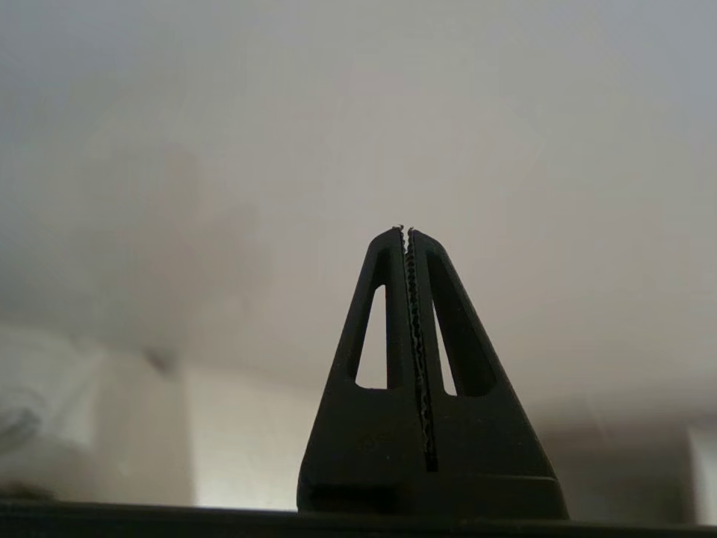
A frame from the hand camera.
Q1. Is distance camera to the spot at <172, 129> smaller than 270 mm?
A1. no

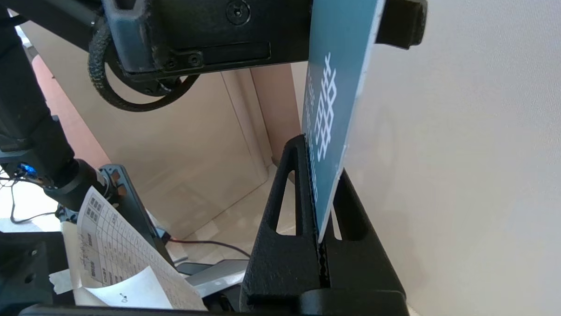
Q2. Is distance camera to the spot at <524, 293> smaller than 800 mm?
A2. yes

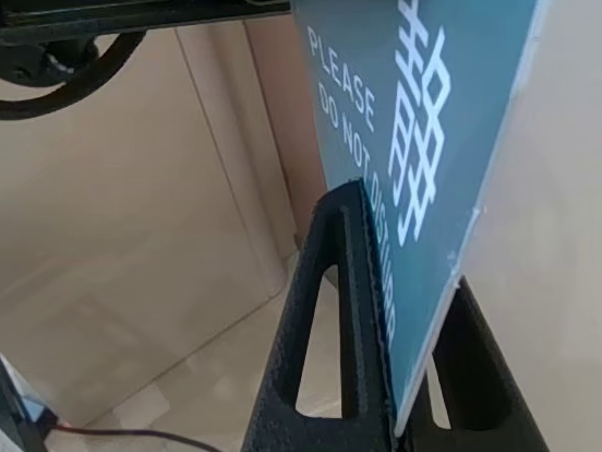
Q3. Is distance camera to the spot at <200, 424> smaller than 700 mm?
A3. no

